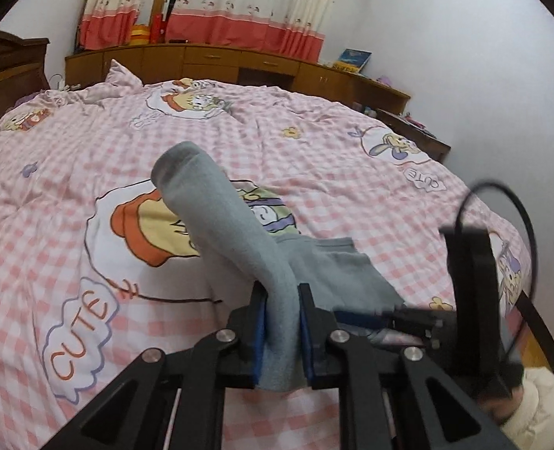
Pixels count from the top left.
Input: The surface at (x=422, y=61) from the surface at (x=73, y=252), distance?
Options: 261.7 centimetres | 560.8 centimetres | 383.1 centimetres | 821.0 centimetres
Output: 261.7 centimetres
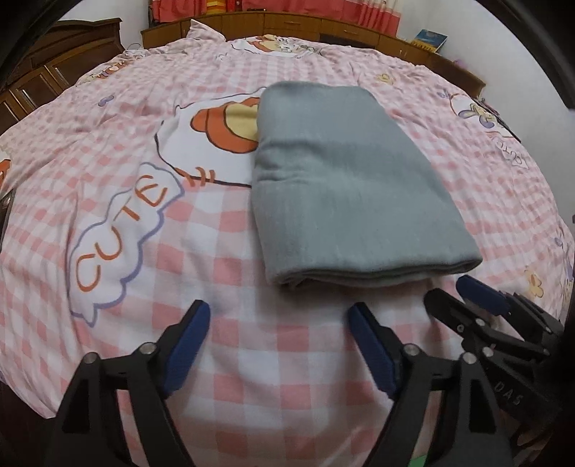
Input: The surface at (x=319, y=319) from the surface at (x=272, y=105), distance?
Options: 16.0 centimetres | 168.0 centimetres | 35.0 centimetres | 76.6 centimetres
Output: 16.0 centimetres
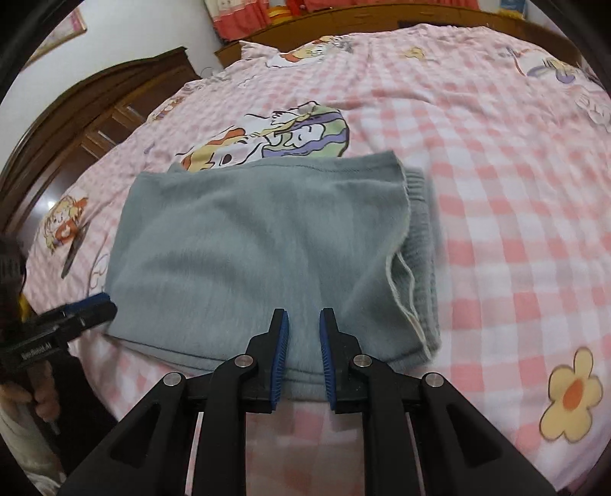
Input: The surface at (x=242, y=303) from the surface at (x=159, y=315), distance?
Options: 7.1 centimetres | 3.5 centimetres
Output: 7.1 centimetres
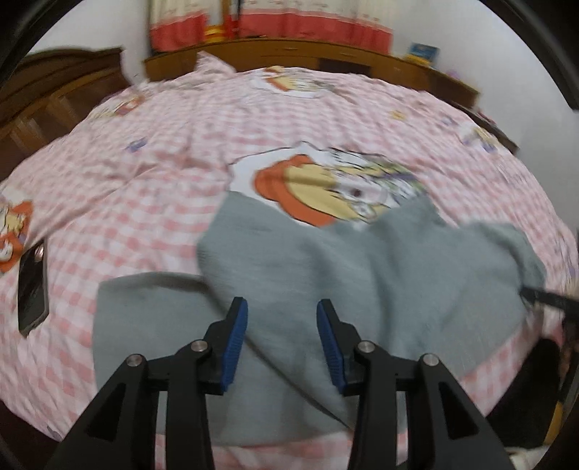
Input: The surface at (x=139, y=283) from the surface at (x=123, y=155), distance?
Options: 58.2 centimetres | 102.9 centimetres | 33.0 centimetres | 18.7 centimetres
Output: 33.0 centimetres
